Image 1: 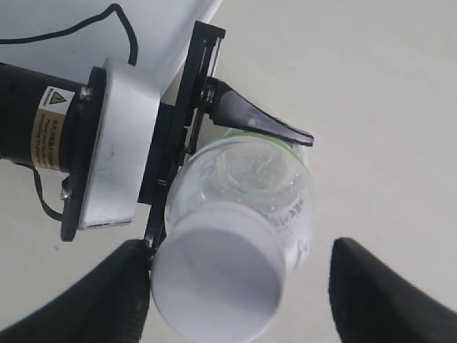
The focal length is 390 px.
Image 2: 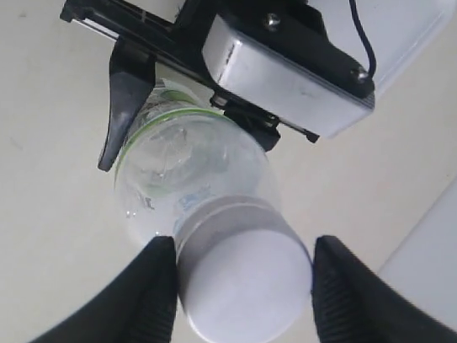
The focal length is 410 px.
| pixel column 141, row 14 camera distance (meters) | 0.215 |
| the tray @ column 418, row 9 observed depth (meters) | 0.399 |
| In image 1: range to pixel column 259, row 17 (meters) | 0.340 |
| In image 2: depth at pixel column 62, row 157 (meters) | 0.310 |
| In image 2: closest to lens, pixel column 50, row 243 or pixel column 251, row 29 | pixel column 251, row 29 |
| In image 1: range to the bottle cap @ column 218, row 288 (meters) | 0.112 |
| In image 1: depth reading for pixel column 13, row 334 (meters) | 0.072 |
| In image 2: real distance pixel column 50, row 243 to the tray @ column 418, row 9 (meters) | 0.395 |
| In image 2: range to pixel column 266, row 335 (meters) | 0.071 |
